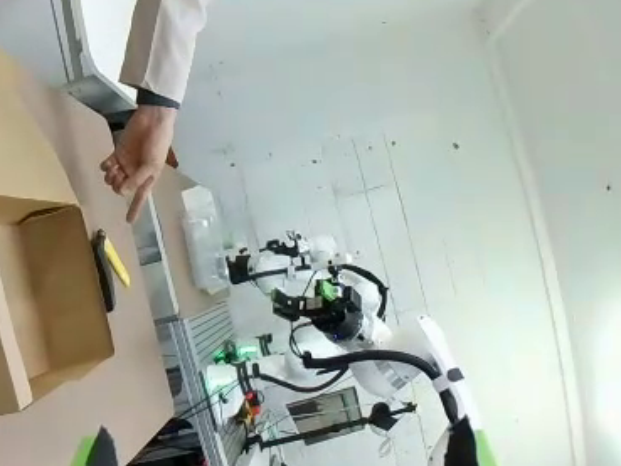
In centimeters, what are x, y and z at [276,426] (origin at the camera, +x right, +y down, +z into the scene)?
(-13.6, 83.8, 255.4)

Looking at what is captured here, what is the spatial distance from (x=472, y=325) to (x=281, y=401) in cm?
141.6

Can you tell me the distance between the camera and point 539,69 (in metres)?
2.950

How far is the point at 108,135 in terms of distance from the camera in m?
1.117

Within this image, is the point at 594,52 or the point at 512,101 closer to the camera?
the point at 594,52

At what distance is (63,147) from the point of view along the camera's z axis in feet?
2.859

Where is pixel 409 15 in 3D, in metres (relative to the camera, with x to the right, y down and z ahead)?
(0.583, -1.234, 3.312)

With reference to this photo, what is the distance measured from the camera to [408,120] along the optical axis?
11.350 feet

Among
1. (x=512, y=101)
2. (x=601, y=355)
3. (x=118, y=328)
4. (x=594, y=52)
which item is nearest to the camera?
(x=118, y=328)

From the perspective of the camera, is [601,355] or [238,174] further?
[238,174]

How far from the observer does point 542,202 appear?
3.410 metres

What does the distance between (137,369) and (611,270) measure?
2495mm

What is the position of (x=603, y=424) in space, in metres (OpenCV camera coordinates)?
(1.694, 1.063, 3.097)

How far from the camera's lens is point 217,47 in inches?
124.19

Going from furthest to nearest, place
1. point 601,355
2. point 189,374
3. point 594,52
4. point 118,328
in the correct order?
point 601,355, point 594,52, point 189,374, point 118,328

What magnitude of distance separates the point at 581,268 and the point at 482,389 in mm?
953

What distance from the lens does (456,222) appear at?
3478mm

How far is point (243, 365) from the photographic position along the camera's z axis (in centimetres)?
226.4

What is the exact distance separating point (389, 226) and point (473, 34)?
4.189 feet

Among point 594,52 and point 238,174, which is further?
point 238,174

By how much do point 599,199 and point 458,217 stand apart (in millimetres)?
940

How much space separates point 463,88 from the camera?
3474 millimetres

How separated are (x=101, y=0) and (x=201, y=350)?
1.262m
